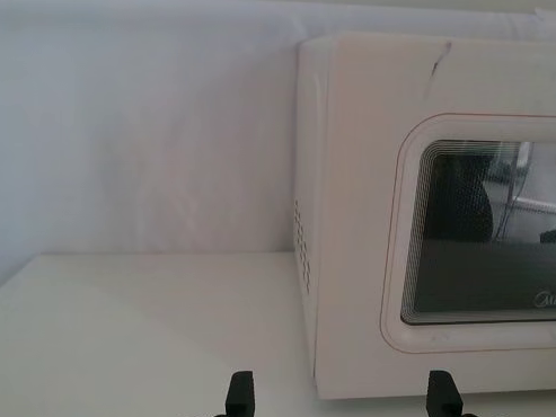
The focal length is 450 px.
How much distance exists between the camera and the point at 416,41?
229mm

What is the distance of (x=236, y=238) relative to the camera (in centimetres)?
57.7

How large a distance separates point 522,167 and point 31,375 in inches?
15.48

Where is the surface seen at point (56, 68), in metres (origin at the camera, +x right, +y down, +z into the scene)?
(-0.234, -0.149, 0.502)

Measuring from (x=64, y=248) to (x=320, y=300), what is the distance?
0.403 m

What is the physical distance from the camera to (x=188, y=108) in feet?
1.709

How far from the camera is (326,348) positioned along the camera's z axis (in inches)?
11.55

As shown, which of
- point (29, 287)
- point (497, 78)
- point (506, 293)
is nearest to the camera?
point (497, 78)

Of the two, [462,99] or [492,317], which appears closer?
[462,99]

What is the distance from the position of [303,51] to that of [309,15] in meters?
0.080

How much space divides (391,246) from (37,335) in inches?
13.10

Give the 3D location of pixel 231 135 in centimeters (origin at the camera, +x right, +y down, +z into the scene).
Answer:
(-5.3, -8.4, 53.4)

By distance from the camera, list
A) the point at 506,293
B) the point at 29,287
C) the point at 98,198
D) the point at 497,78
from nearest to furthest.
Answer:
the point at 497,78 → the point at 506,293 → the point at 29,287 → the point at 98,198

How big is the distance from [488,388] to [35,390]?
1.116 ft

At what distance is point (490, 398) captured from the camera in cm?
32.3

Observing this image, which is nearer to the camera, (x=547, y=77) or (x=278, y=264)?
(x=547, y=77)

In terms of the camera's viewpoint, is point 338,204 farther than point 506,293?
No

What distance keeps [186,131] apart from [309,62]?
0.205 meters

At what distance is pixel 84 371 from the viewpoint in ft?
1.213

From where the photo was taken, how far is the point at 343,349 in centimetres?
29.2

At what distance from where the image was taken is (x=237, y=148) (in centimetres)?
53.9

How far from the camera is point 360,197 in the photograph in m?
0.258

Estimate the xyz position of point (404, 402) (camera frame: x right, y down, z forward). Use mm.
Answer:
(98, 152, 334)
